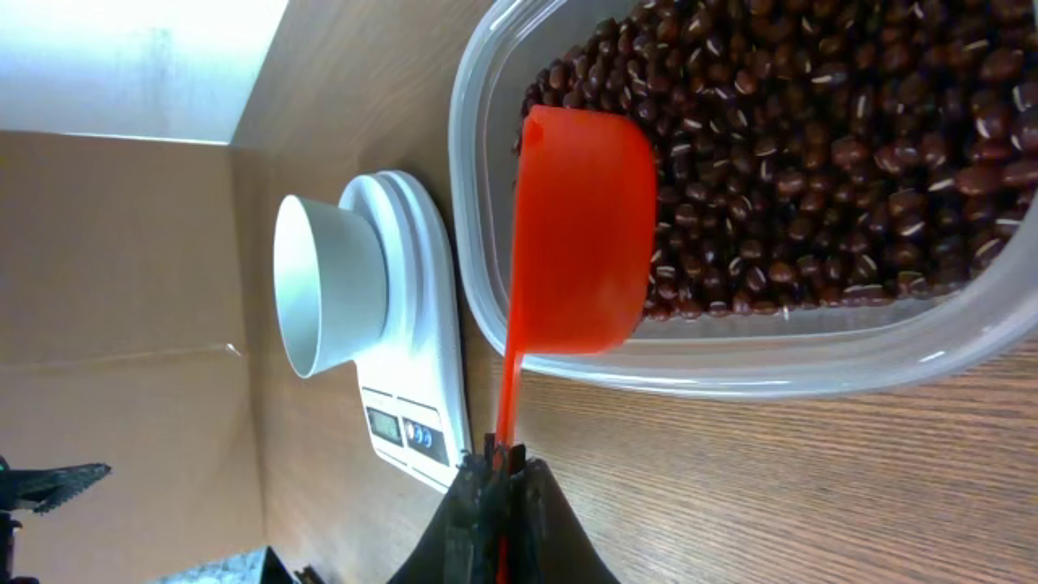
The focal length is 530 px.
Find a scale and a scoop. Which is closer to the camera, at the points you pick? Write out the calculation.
Scale: pixel (409, 367), depth: about 35.4 cm
Scoop: pixel (563, 300), depth: about 10.3 cm
Comparison: 10.3 < 35.4
Closer: scoop
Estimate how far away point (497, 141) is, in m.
0.189
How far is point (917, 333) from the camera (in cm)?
8.2
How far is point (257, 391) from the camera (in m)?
1.005
